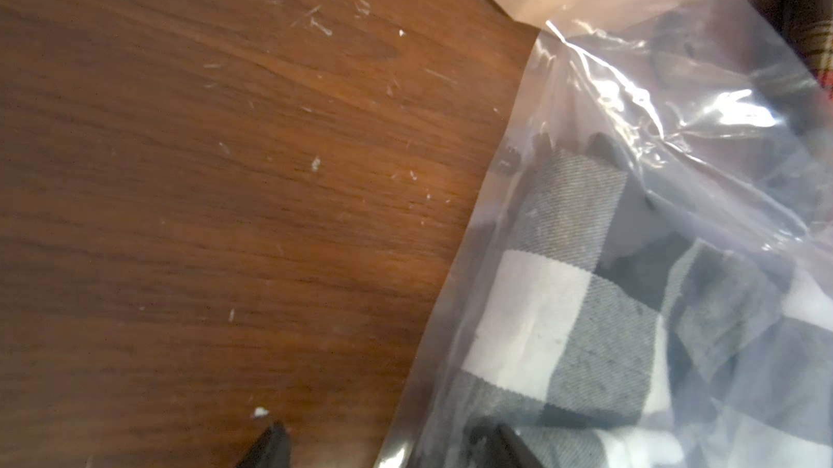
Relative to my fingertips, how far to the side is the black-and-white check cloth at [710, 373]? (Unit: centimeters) Right by 11.8 centimeters.
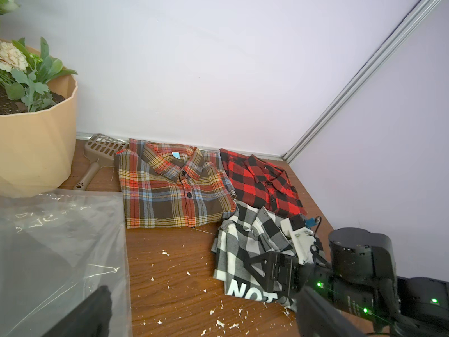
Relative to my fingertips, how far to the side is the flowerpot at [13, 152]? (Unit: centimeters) Left by 26.2 centimeters.
